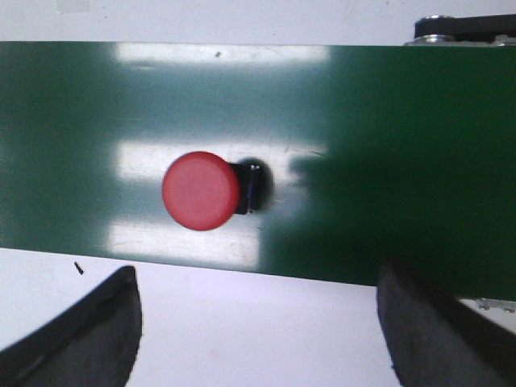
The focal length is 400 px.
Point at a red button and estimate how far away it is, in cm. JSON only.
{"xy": [199, 189], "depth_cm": 16.9}
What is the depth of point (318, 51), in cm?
24.5
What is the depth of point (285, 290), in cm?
33.0
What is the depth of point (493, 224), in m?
0.23
